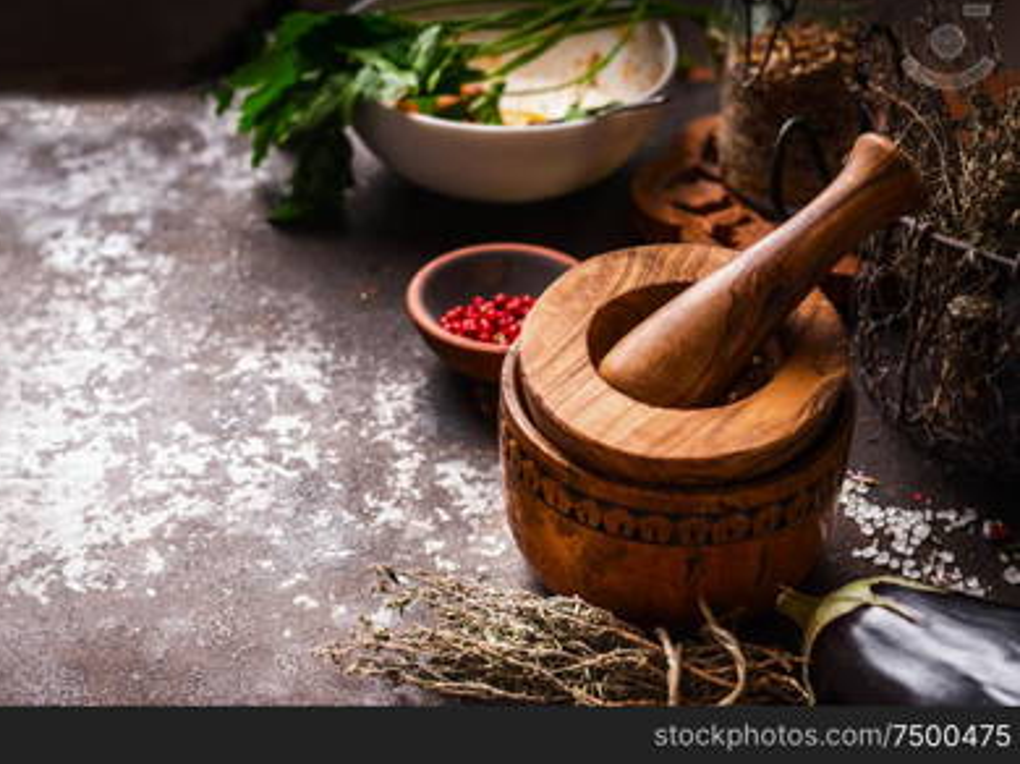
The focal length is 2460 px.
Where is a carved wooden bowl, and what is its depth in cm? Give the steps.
Location: (668, 524)
Edges: (506, 508), (825, 535)
Apparent size = sqrt((825 - 506)^2 + (535 - 508)^2) = 320 px
Actual size: about 10.7 cm
Depth = focal length * actual size / apparent size = 2460 * 10.7 / 320 = 82.3 cm
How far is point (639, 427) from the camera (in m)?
0.805
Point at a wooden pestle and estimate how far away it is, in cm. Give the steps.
Location: (759, 286)
Edges: (631, 396), (906, 160)
Apparent size = sqrt((906 - 631)^2 + (396 - 160)^2) = 362 px
Actual size: about 12.2 cm
Depth = focal length * actual size / apparent size = 2460 * 12.2 / 362 = 82.9 cm
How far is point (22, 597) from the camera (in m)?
0.904
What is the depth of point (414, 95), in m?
1.041
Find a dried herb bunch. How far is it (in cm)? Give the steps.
Location: (550, 652)
Edges: (325, 647), (801, 684)
Apparent size = sqrt((801 - 325)^2 + (684 - 647)^2) = 477 px
Actual size: about 16.2 cm
Depth = focal length * actual size / apparent size = 2460 * 16.2 / 477 = 83.5 cm
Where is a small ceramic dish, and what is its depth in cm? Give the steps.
Location: (469, 283)
Edges: (425, 338), (545, 247)
Apparent size = sqrt((545 - 425)^2 + (338 - 247)^2) = 151 px
Actual size: about 6.2 cm
Depth = focal length * actual size / apparent size = 2460 * 6.2 / 151 = 101.0 cm
